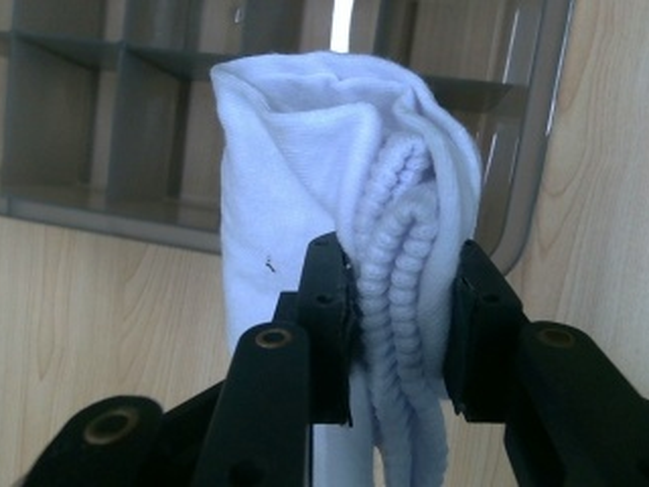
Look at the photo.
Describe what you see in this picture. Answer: A black two-fingered gripper is holding a folded, pale bluish-white piece of fabric with a ribbed edge, with a divided grey-brown tray behind it on a light wood-grain surface.
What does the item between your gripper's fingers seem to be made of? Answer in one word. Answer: Fabric
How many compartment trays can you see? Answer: Just one
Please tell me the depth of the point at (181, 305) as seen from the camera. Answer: Approximately 263 mm
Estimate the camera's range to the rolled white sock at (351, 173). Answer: Approximately 96 mm
